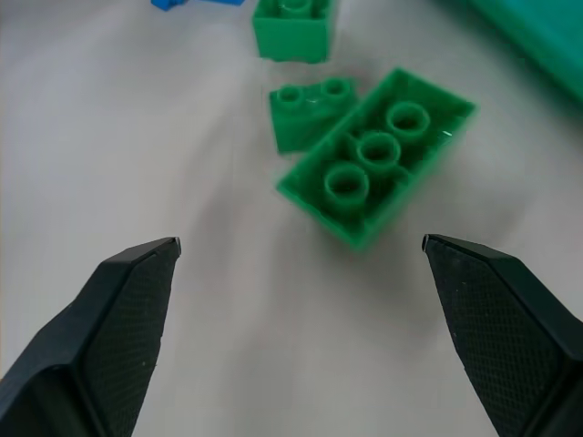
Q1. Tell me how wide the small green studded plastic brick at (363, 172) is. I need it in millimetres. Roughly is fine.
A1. It measures about 32 mm.

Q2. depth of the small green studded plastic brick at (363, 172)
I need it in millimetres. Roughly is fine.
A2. 107 mm, roughly.

